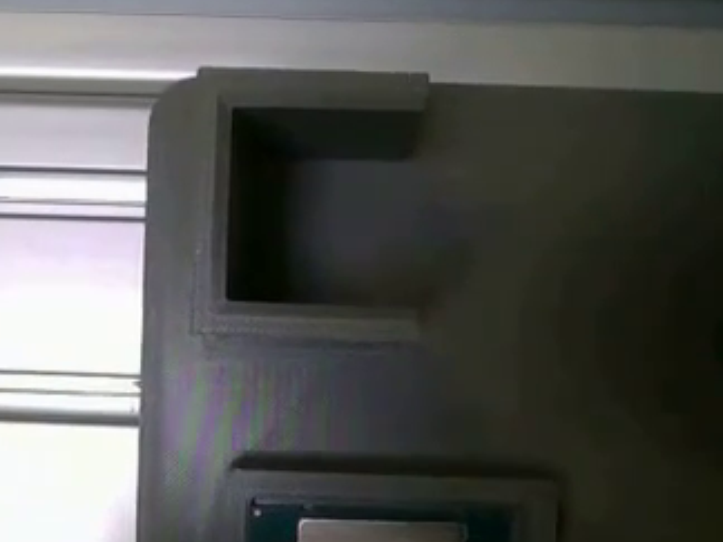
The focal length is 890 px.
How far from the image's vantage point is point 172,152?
0.166 m

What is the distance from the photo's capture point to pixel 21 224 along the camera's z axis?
16.8 centimetres

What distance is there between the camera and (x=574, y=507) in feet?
0.538

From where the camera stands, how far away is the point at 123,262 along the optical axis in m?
0.169

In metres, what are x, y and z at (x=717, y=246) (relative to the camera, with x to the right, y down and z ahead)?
(0.066, -0.004, 0.169)

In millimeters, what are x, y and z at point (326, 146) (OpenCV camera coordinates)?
(-6, -21, 156)

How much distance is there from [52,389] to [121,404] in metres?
0.014

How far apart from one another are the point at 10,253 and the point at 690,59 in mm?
136

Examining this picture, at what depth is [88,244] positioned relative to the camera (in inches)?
6.64

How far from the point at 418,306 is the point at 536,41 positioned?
0.183ft

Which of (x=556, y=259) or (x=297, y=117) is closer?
(x=297, y=117)

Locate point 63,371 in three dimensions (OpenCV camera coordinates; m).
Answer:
(-0.058, 0.019, 0.167)

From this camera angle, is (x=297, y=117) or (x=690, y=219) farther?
(x=690, y=219)

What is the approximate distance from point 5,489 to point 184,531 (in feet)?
0.124

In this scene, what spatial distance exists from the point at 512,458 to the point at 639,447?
0.078ft

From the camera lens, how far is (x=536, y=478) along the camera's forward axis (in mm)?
167

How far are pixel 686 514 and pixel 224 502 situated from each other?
86 millimetres

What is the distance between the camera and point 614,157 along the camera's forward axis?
0.170 metres

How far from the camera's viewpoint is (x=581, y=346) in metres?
0.166

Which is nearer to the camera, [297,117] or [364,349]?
[297,117]

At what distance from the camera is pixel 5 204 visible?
0.171 m
